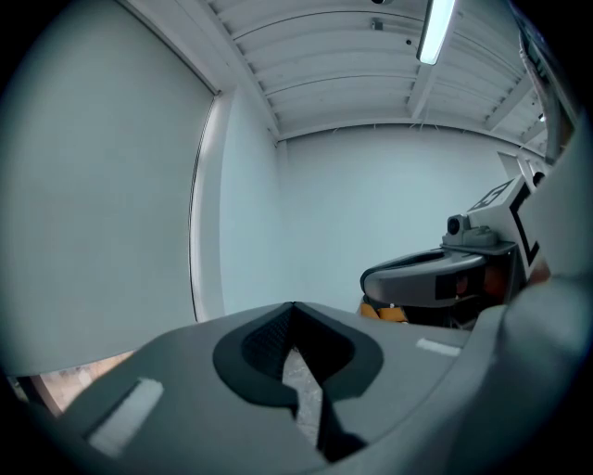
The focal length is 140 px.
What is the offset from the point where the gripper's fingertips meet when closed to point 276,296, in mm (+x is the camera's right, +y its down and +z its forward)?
(-177, 493, 1070)

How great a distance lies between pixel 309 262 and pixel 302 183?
3.026ft

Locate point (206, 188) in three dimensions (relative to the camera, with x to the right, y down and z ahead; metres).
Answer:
(-0.508, -0.263, 0.697)

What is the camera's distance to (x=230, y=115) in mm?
743

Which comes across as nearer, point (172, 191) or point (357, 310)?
point (172, 191)

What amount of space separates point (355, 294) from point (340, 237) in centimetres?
63.2

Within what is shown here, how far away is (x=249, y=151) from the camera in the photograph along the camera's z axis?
99.9 cm

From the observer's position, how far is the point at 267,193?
1.289 metres

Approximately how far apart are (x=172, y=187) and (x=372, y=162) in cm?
185.0

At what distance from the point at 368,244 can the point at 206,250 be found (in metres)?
1.421

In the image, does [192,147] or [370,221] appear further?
[370,221]

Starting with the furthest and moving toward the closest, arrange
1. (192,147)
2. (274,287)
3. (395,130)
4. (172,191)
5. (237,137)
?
(395,130), (274,287), (237,137), (192,147), (172,191)

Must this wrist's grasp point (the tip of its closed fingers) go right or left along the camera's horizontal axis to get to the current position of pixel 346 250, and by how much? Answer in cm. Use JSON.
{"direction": "right", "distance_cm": 52.6}

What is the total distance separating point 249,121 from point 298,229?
1192 millimetres

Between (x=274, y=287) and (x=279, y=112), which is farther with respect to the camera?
(x=279, y=112)

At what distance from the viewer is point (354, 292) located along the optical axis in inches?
53.87

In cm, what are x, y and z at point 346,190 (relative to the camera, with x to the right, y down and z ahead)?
(57.2, -49.5, 146.9)

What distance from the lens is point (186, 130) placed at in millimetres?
611

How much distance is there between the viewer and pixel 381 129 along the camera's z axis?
54.86 inches

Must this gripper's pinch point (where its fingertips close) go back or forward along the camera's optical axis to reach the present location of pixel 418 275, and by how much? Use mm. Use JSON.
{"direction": "back", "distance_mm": 28}

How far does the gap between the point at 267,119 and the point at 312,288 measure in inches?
79.00

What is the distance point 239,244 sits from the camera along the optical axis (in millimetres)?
774

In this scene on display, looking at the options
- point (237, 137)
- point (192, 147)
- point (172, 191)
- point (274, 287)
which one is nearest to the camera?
point (172, 191)

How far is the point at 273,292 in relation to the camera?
3.728 ft

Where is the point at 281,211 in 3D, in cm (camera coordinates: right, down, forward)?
(-17.0, -28.5, 164.0)

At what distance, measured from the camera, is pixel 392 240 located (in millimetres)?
1307

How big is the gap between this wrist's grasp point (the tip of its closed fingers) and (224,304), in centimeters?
65.8
